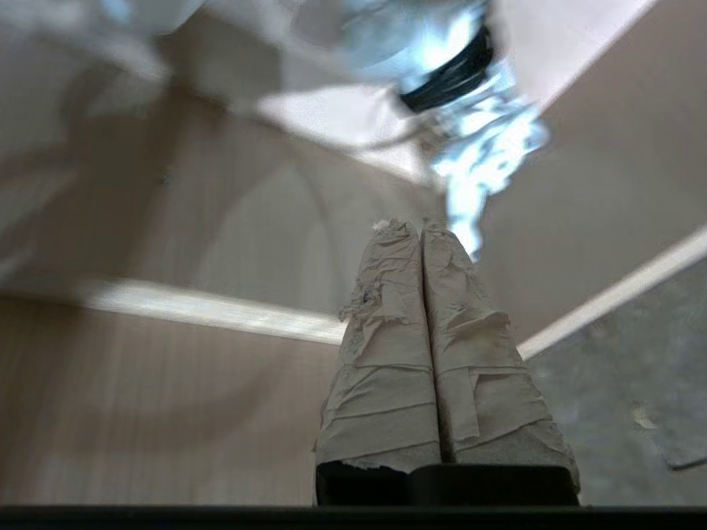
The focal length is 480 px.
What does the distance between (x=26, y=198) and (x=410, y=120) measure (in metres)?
0.19

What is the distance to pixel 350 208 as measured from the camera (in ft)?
0.86

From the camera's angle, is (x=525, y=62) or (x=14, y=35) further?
(x=525, y=62)

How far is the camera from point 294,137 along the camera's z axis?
0.27 metres

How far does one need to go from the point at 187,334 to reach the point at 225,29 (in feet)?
0.45

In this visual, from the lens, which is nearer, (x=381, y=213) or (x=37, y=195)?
(x=37, y=195)

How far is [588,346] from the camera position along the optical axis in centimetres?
35.5

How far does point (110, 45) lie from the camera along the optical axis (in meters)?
0.21

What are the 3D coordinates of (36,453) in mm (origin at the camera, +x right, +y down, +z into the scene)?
(-97, 58, 148)

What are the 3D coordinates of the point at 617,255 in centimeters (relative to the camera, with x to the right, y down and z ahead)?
(13.1, -0.5, 22.8)

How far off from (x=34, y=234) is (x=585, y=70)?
11.18 inches

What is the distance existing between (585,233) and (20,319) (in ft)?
0.83

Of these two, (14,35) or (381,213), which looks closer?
(14,35)

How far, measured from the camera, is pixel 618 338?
1.103 ft

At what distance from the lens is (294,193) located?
0.24 m

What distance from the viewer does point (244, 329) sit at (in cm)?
20.6

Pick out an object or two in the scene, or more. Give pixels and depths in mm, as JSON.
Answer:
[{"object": "blurred hair dryer", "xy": [418, 67], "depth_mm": 181}]

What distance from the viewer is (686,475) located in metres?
0.28
